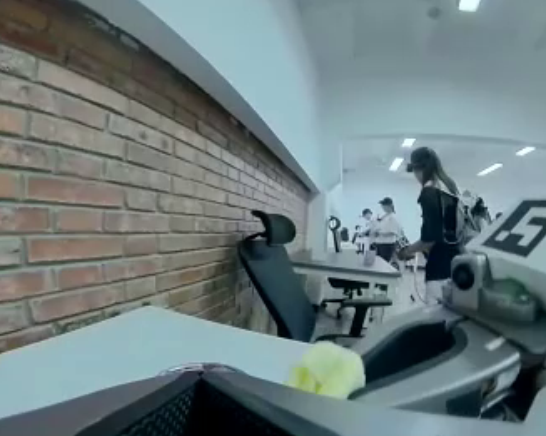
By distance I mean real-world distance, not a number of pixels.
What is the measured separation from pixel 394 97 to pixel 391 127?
1.321 feet

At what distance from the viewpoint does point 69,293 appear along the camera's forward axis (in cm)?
39.3

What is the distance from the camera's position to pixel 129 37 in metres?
0.540

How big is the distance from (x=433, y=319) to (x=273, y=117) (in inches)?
49.09

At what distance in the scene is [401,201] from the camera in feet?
16.637

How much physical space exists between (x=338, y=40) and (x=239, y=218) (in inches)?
114.68

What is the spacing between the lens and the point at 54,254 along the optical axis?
0.366 meters

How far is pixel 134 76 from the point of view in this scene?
1.868 feet

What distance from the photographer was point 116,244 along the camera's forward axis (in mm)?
523

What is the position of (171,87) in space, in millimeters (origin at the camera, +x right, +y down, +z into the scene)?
(-301, -424, 718)

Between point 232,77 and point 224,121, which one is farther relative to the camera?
point 224,121

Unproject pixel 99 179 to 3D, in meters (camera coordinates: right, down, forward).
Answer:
(-0.382, -0.097, 0.478)

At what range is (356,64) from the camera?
3.245m

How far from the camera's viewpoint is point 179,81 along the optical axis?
0.759 metres

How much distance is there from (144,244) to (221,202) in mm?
469

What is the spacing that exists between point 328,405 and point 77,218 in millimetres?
553

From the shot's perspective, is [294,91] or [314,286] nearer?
[294,91]

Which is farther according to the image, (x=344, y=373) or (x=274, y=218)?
(x=274, y=218)

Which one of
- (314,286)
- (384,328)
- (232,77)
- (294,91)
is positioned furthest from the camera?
(314,286)

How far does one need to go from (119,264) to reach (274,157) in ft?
4.656

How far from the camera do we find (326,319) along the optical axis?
3.384 meters

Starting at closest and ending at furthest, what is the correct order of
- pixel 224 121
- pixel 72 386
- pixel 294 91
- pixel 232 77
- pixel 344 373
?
pixel 344 373 < pixel 72 386 < pixel 232 77 < pixel 224 121 < pixel 294 91

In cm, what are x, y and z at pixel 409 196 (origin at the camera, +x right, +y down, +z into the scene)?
(275.6, -46.6, 504.6)
